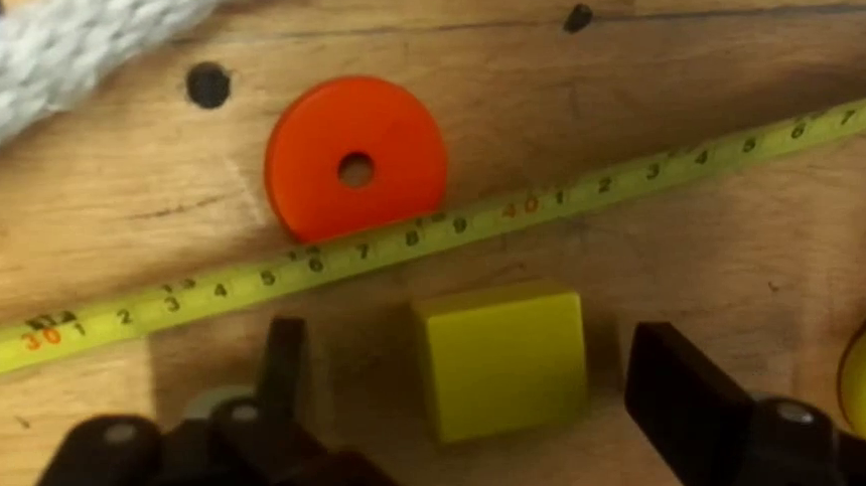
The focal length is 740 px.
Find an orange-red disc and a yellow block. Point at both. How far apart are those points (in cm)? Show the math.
Orange-red disc: at (319, 160), depth ≈ 14.4 cm
Yellow block: at (506, 365), depth ≈ 14.8 cm
Offset across the image ≈ 5.5 cm
Depth offset = 14.8 − 14.4 = 0.4 cm
Straight-line distance = √(offset across the image² + depth offset²) = √(5.5² + 0.4²) = 5.5 cm
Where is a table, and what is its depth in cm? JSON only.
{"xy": [121, 184], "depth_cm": 15.4}
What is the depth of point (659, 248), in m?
0.163
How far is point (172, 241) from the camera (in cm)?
15.7
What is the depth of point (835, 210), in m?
0.164
